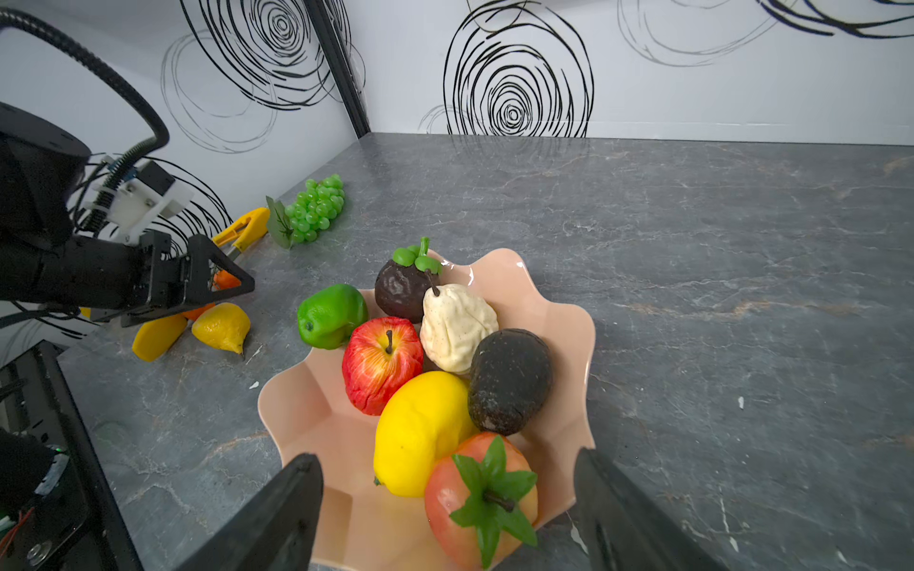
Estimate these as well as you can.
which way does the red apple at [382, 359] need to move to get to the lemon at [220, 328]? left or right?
left
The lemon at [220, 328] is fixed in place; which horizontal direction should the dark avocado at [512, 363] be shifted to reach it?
left
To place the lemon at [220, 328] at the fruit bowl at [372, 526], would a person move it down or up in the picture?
down
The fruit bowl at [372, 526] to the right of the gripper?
no
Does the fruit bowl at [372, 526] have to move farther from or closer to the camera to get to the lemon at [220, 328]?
farther
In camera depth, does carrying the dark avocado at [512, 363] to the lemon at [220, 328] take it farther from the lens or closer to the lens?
farther
